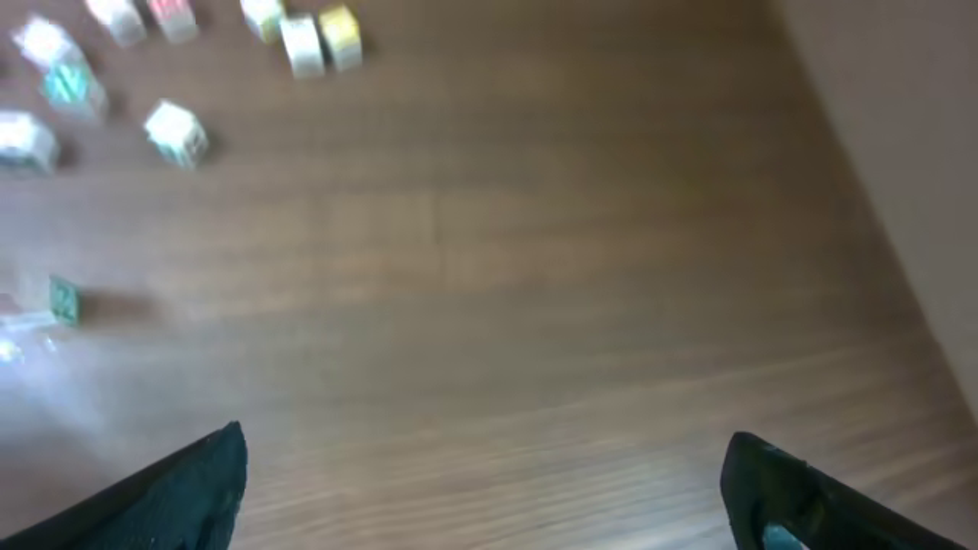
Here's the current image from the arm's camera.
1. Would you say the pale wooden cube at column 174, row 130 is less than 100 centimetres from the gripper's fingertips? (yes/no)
Yes
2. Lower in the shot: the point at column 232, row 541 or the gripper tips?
The point at column 232, row 541
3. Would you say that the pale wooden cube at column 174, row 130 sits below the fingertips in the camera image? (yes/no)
No
